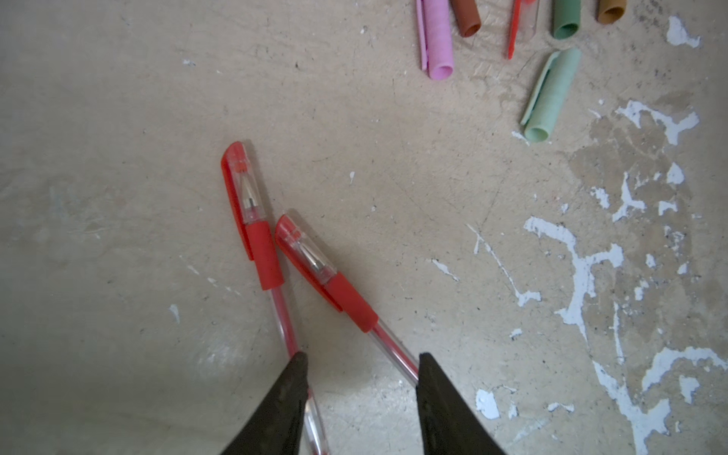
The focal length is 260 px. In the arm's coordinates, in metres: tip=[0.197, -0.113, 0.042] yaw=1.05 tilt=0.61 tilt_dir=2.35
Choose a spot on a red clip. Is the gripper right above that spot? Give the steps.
Red clip: at (233, 157)
Going straight down, the gripper lands at: (350, 340)
Error right in the image ≈ -0.056 m
Error up in the image ≈ 0.081 m
Image right, in the arm's axes = (cos(yaw), sin(yaw)) = (cos(1.05), sin(1.05)) = (0.498, 0.867)
Image up, in the arm's axes = (-sin(yaw), cos(yaw)) = (-0.867, 0.498)
Move = error right × image right + error up × image up = -0.056 × (0.498, 0.867) + 0.081 × (-0.867, 0.498) = (-0.098, -0.008) m
Target = tip + move = (0.197, -0.113) + (-0.098, -0.008) = (0.099, -0.121) m
Distance to move = √((-0.098)² + (-0.008)²) = 0.098 m
Lined up (within 0.02 m)? 0.098 ≥ 0.02, so no
